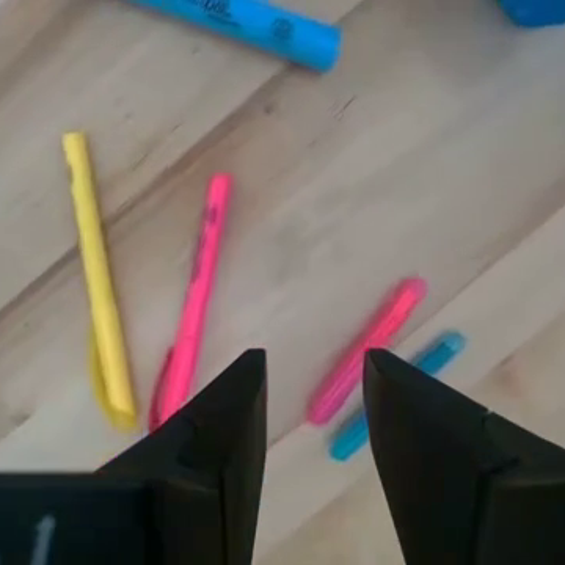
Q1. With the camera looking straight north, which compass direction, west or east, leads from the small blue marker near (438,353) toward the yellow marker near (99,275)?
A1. west

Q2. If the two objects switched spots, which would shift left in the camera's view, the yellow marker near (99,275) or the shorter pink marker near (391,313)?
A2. the shorter pink marker

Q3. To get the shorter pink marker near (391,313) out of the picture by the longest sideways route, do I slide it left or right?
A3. left

